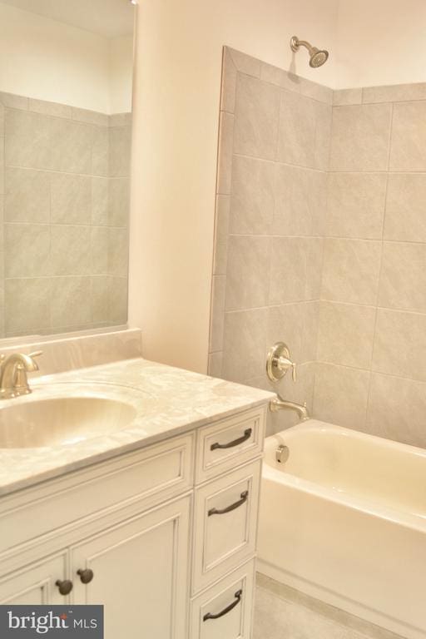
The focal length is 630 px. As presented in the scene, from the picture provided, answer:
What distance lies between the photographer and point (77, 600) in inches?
51.3

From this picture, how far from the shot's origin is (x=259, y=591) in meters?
2.32

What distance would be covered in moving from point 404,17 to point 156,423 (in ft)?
6.92

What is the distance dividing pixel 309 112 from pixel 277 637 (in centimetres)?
203

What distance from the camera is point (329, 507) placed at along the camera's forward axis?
2217 millimetres

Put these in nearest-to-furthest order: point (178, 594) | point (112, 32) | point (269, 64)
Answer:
1. point (178, 594)
2. point (112, 32)
3. point (269, 64)

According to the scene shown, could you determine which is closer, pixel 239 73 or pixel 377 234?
pixel 239 73

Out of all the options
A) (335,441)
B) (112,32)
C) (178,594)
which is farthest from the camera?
(335,441)

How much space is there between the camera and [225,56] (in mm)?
2178

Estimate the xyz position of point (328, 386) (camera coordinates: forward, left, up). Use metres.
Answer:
(2.99, -0.55, -0.32)

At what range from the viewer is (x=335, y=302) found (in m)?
2.93

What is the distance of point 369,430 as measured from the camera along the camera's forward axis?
9.46 feet

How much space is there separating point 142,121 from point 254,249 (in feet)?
2.13

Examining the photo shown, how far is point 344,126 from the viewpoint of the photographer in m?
2.81

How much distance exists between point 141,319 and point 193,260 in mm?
284

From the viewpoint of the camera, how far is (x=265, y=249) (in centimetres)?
253

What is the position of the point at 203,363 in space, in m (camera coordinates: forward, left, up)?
(2.29, 0.03, -0.16)

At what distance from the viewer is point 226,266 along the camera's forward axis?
2.33 m

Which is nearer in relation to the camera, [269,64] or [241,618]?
[241,618]

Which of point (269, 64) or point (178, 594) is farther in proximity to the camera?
point (269, 64)

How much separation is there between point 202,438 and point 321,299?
1.56m

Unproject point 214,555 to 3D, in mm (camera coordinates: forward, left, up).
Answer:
(1677, -3, -631)

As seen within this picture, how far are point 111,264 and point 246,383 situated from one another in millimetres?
761
